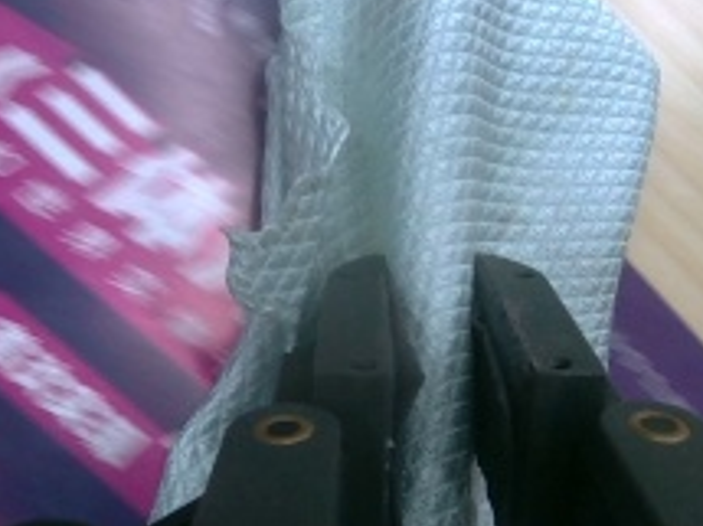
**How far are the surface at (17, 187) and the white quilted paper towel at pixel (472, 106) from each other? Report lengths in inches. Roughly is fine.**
3 inches.

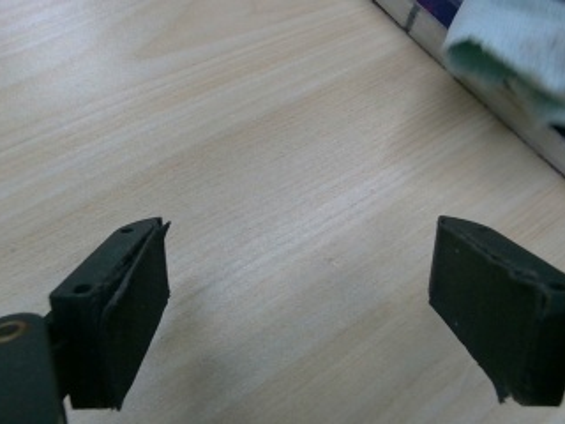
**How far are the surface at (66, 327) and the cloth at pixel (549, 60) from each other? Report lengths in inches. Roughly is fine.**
6 inches.

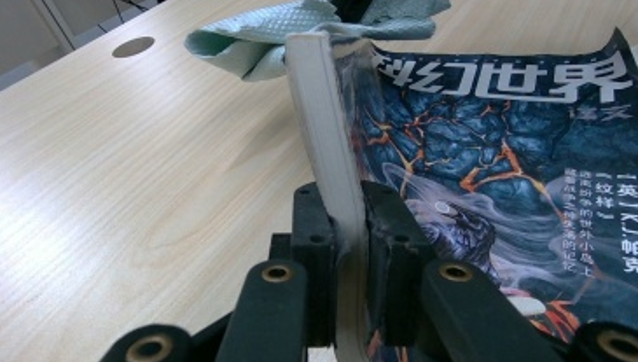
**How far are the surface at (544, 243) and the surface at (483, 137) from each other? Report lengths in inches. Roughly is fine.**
3 inches.

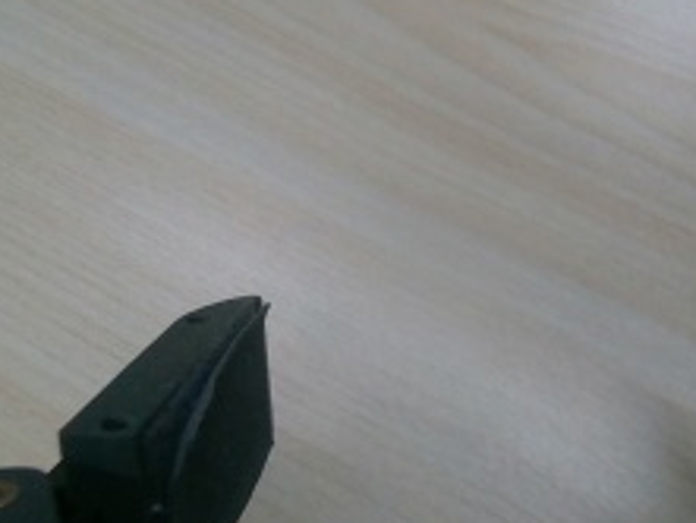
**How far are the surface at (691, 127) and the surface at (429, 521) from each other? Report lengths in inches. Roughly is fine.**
4 inches.

